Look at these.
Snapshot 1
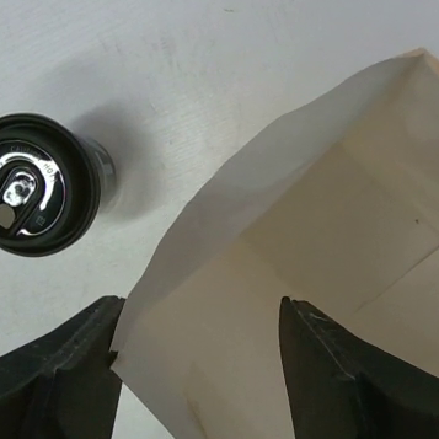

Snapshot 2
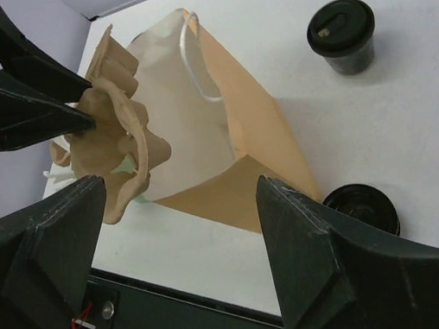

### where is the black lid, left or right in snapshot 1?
Left

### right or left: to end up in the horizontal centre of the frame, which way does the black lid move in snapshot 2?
Left

